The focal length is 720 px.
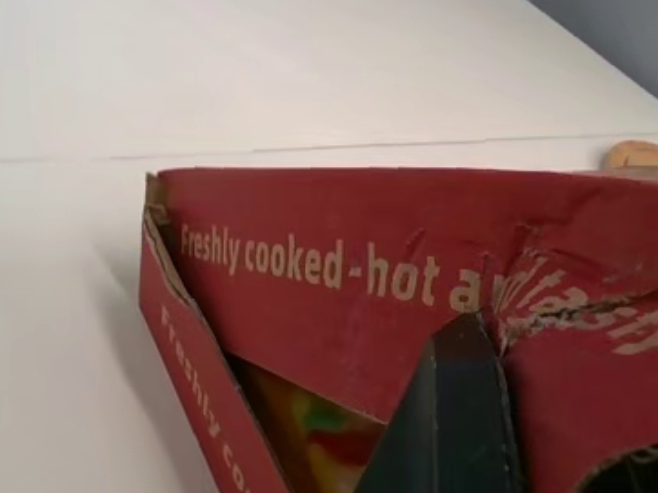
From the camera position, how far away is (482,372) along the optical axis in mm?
71

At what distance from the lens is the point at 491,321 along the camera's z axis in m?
0.09

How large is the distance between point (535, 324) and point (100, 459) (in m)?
0.14

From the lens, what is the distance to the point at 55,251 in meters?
0.23

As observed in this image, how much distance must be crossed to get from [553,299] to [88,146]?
0.24 m

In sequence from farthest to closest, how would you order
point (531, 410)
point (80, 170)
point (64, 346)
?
point (80, 170)
point (64, 346)
point (531, 410)

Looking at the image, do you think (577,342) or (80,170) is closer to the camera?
(577,342)

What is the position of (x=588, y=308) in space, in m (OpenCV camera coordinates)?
(0.028, 0.007, 0.074)

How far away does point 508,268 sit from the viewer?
9.5 centimetres

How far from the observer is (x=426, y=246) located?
0.361ft

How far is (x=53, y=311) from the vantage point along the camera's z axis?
21.7cm

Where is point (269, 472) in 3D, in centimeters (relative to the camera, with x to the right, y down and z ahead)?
(-1.2, 4.8, 15.2)

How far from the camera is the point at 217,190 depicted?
0.17 m

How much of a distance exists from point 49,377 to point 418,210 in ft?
0.43

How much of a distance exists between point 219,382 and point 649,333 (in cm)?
12.3

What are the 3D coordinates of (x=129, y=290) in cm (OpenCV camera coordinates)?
(-6.1, 1.4, 23.2)

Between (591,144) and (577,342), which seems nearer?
(577,342)

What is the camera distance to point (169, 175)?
0.661 feet

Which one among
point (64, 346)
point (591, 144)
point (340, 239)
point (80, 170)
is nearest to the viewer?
point (340, 239)

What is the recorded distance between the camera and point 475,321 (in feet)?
0.28

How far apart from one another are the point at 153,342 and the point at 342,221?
11.1cm

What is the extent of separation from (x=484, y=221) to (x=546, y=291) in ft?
0.07
